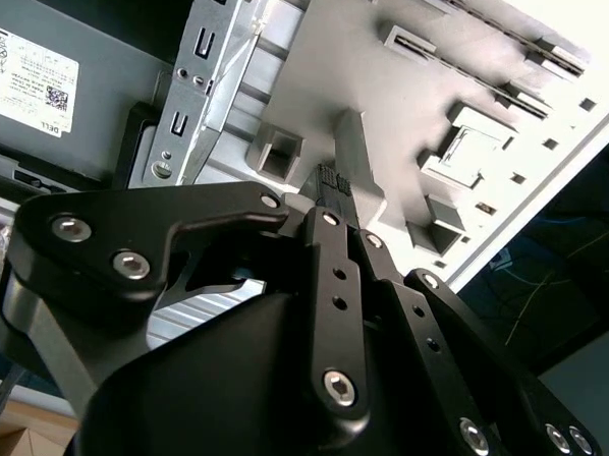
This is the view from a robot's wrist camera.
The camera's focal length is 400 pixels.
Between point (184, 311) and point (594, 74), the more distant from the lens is point (184, 311).
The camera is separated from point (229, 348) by 2.8 inches.
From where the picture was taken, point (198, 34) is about 6.3 inches away.
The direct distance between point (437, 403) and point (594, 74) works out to 14.4 inches.
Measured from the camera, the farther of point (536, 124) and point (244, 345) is point (536, 124).
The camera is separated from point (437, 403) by 2.8 inches.
